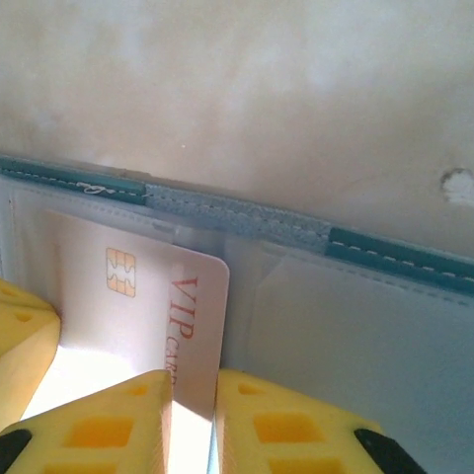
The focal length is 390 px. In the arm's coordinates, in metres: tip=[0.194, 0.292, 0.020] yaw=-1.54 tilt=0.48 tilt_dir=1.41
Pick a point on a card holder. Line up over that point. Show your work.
Card holder: at (382, 328)
Where the gripper would land: (204, 372)
Gap right in the image ≈ 0.038 m
Gap up in the image ≈ 0.022 m
Image right, in the arm's axes = (cos(yaw), sin(yaw)) = (cos(-1.54), sin(-1.54)) = (0.031, -1.000)
Image up, in the arm's axes = (-sin(yaw), cos(yaw)) = (1.000, 0.031)
Move = gap right × image right + gap up × image up = 0.038 × (0.031, -1.000) + 0.022 × (1.000, 0.031) = (0.023, -0.037) m
Target = tip + move = (0.194, 0.292) + (0.023, -0.037) = (0.217, 0.255) m
Distance to move = √(0.023² + (-0.037)²) = 0.044 m
Lined up before moving (within 0.02 m)? 0.044 ≥ 0.02, so no
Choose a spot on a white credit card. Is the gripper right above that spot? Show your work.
White credit card: at (141, 308)
Where the gripper would land: (204, 372)
Gap right in the image ≈ -0.018 m
Gap up in the image ≈ 0.015 m
Image right, in the arm's axes = (cos(yaw), sin(yaw)) = (cos(-1.54), sin(-1.54)) = (0.031, -1.000)
Image up, in the arm's axes = (-sin(yaw), cos(yaw)) = (1.000, 0.031)
Move = gap right × image right + gap up × image up = -0.018 × (0.031, -1.000) + 0.015 × (1.000, 0.031) = (0.014, 0.018) m
Target = tip + move = (0.194, 0.292) + (0.014, 0.018) = (0.208, 0.310) m
Distance to move = √(0.014² + 0.018²) = 0.023 m
Lined up (within 0.02 m)? 0.023 ≥ 0.02, so no
